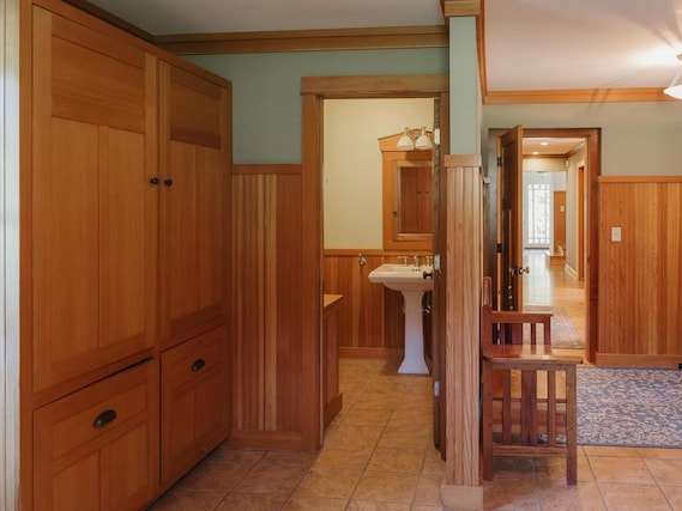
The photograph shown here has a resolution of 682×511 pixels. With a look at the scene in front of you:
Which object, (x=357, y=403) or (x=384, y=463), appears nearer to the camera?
(x=384, y=463)

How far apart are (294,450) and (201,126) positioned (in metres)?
1.76

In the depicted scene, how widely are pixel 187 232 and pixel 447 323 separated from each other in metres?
1.24

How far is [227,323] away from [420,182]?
2.83 metres

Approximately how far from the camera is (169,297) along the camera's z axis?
9.50 feet

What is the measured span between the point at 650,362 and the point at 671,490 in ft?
8.76

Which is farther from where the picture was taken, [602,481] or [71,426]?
[602,481]

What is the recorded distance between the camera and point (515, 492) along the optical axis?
3.05m

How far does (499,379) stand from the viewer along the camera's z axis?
12.3 feet

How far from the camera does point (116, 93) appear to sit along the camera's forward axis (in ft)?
8.10

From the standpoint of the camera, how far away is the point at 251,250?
11.7ft

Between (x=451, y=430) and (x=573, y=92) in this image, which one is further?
(x=573, y=92)

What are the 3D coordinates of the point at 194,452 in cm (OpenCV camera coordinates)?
(-69, 94, 316)

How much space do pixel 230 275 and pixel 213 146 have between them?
690mm

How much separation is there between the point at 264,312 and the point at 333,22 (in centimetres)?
154

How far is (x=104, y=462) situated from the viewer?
2404mm

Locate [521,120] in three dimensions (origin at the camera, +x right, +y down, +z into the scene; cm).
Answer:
(151, -113, 559)

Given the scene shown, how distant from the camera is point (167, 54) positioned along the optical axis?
286 cm

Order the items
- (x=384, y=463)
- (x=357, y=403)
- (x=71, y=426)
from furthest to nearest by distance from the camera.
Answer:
(x=357, y=403) > (x=384, y=463) > (x=71, y=426)

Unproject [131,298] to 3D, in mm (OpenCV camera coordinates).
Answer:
(-816, 168, 2595)

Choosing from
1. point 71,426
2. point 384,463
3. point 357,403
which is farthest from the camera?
point 357,403

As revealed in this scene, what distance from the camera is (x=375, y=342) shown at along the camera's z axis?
5.84 meters

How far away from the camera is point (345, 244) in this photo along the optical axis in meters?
5.93
